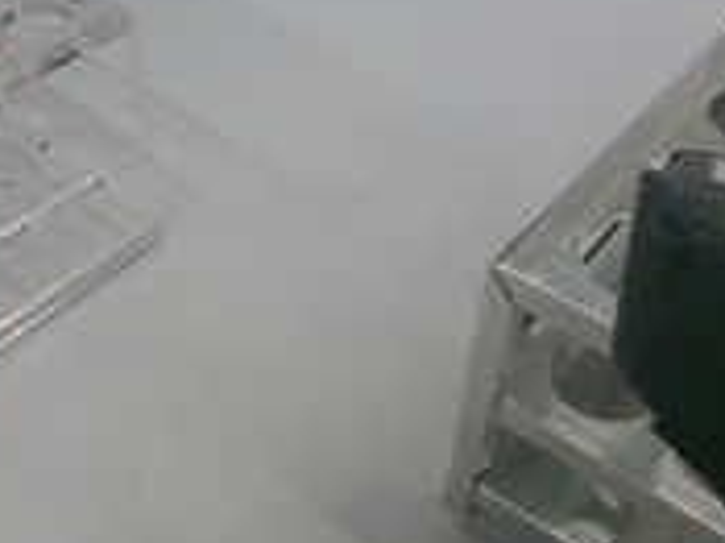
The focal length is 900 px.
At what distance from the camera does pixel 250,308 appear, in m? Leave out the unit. 0.230
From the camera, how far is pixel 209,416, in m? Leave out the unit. 0.207
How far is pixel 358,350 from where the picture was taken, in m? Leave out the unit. 0.223
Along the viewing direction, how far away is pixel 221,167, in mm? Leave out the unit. 267
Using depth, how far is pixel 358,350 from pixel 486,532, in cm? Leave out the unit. 5.3
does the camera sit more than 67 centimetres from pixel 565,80 no
